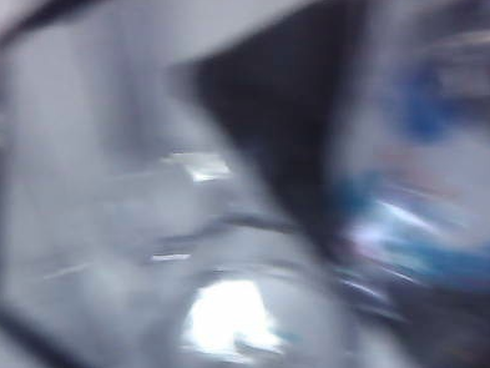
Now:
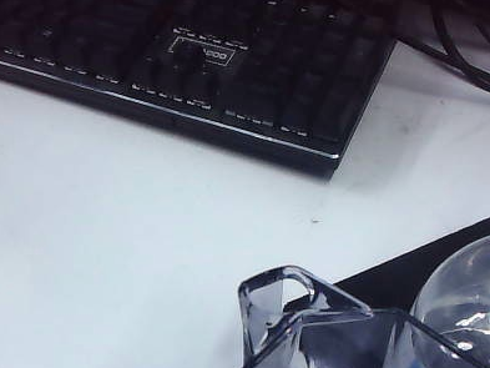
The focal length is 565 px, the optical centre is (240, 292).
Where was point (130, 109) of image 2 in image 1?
out of view
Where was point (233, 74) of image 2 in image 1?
out of view
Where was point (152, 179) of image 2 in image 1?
out of view
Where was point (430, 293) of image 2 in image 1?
out of view
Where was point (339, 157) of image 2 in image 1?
out of view
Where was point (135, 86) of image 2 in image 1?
out of view
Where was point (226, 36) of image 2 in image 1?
out of view
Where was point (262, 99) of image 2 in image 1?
out of view
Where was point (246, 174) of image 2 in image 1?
out of view
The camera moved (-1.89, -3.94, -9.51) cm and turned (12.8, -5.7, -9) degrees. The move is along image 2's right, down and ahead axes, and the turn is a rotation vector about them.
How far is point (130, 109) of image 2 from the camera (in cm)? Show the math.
In image 1: out of view, so can't triangulate
Depth: about 36.2 cm
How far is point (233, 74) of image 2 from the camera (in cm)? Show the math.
In image 1: out of view, so can't triangulate
Depth: about 34.5 cm
